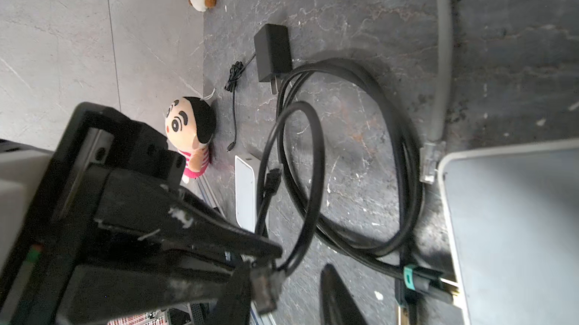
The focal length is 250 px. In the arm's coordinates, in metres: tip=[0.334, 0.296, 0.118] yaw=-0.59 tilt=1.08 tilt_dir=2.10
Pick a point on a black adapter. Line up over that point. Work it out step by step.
Black adapter: pixel (274, 64)
Where the gripper would land: (283, 274)
Offset right in the image ≈ -0.147 m
Offset up in the image ≈ 0.103 m
Image right, in the arm's axes = (cos(yaw), sin(yaw)) = (cos(-0.59), sin(-0.59)) = (0.831, -0.556)
Image up, in the arm's axes = (-sin(yaw), cos(yaw)) = (0.556, 0.831)
Move = offset right × image right + offset up × image up = -0.147 × (0.831, -0.556) + 0.103 × (0.556, 0.831) = (-0.065, 0.167) m
Target = tip + move = (0.334, 0.296) + (-0.065, 0.167) = (0.269, 0.463) m
Length of the move = √((-0.065)² + 0.167²) = 0.179 m
Lined up to begin with (within 0.02 m)? 0.179 ≥ 0.02, so no
